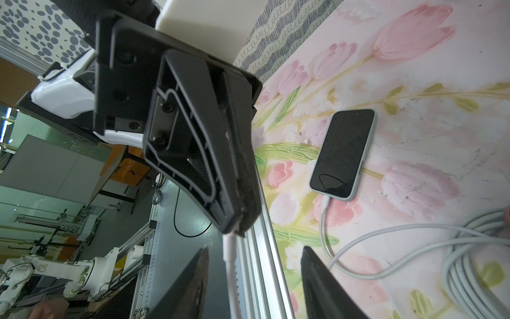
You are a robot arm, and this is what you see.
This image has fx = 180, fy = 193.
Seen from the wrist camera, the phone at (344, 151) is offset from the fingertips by 15 cm to the right.
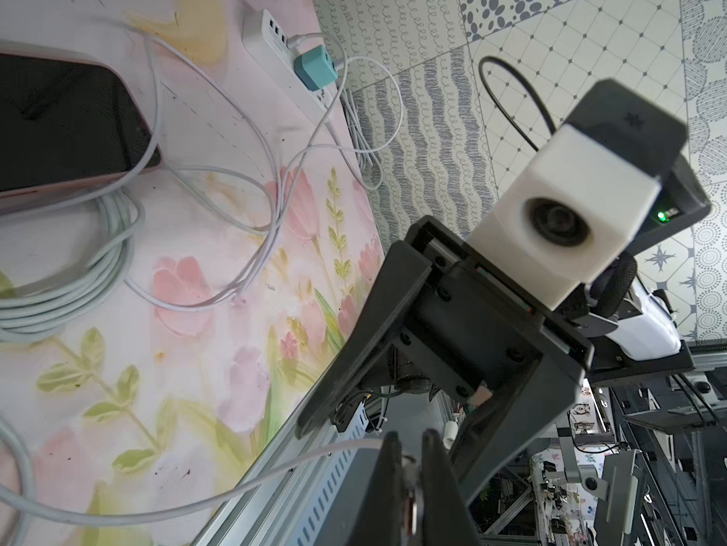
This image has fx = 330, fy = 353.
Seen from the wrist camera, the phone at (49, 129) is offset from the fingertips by 22 cm to the left.
